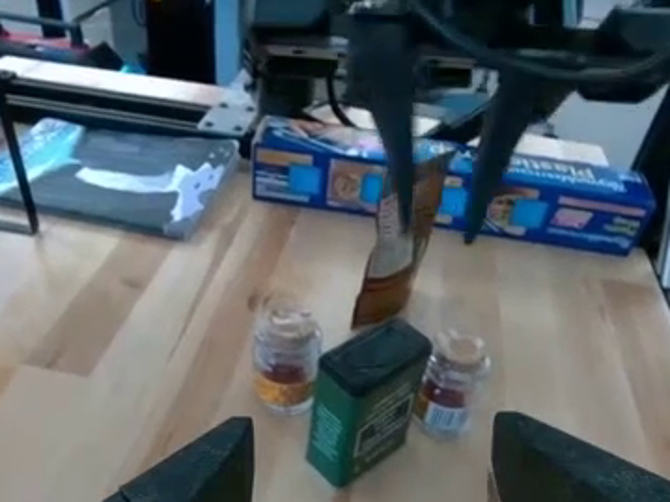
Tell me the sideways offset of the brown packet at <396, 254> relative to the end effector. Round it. Roughly 2 in to the right for the brown packet at <396, 254>.
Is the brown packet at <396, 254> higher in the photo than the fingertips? Yep.
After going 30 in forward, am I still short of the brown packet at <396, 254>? Nope
